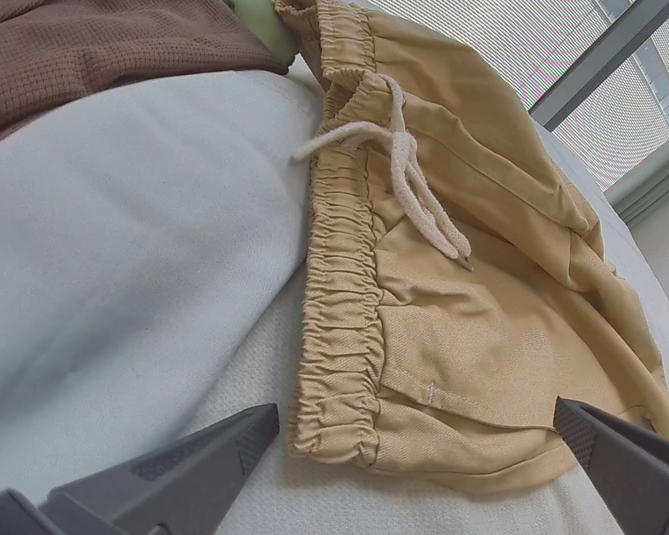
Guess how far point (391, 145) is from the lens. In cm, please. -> 12.9 centimetres
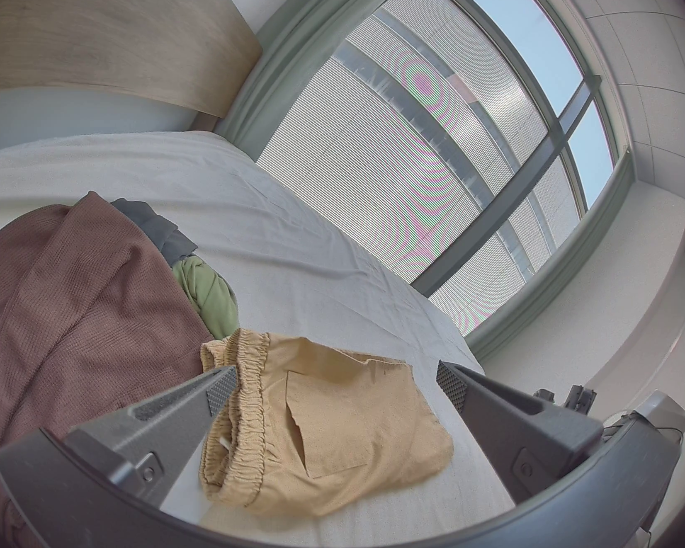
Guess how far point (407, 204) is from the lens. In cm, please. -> 123.2 centimetres
